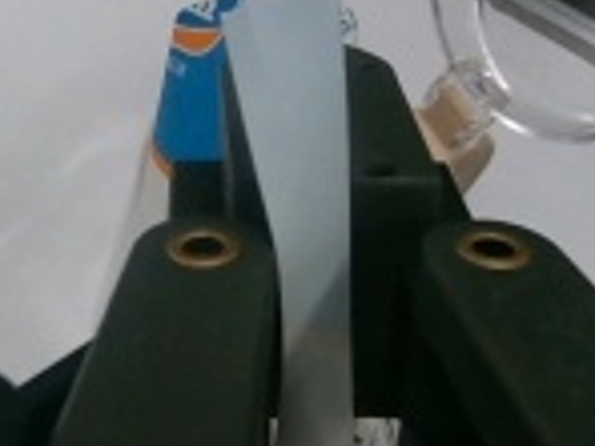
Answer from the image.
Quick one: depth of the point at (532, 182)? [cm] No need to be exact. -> approx. 38 centimeters
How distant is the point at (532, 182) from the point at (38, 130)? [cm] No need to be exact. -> approx. 21 centimeters
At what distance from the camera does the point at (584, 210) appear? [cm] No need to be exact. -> approx. 38 centimeters
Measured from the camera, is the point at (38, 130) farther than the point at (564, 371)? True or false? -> true
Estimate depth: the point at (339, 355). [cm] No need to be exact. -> approx. 9 centimeters
